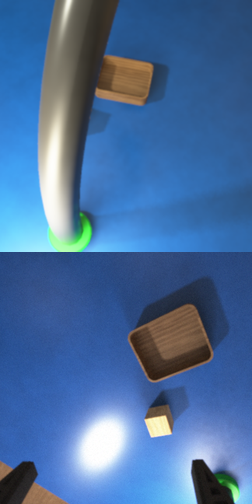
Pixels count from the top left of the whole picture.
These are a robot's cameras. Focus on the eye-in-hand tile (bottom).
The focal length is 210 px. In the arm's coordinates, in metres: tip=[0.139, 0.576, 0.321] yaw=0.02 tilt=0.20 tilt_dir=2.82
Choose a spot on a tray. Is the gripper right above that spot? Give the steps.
Tray: pixel (171, 343)
Going straight down, the gripper lands at: (171, 342)
Offset right in the image ≈ 0.000 m
Offset up in the image ≈ -0.003 m
Image right, in the arm's axes = (cos(yaw), sin(yaw)) = (cos(0.02), sin(0.02)) = (1.000, 0.020)
Image up, in the arm's axes = (-sin(yaw), cos(yaw)) = (-0.020, 1.000)
Move = offset right × image right + offset up × image up = 0.000 × (1.000, 0.020) + (-0.003) × (-0.020, 1.000) = (0.000, -0.003) m
Target = tip + move = (0.139, 0.576) + (0.000, -0.003) = (0.139, 0.573) m
Distance to move = √(0.000² + (-0.003)²) = 0.003 m
Lined up (within 0.02 m)? 0.003 < 0.02, so yes
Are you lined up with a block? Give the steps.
Block: pixel (159, 421)
Going straight down, the gripper lands at: (171, 342)
Offset right in the image ≈ -0.018 m
Offset up in the image ≈ -0.155 m
Image right, in the arm's axes = (cos(yaw), sin(yaw)) = (cos(0.02), sin(0.02)) = (1.000, 0.020)
Image up, in the arm's axes = (-sin(yaw), cos(yaw)) = (-0.020, 1.000)
Move = offset right × image right + offset up × image up = -0.018 × (1.000, 0.020) + (-0.155) × (-0.020, 1.000) = (-0.015, -0.155) m
Target = tip + move = (0.139, 0.576) + (-0.015, -0.155) = (0.124, 0.421) m
Distance to move = √((-0.015)² + (-0.155)²) = 0.156 m
Lined up (within 0.02 m)? 0.156 ≥ 0.02, so no
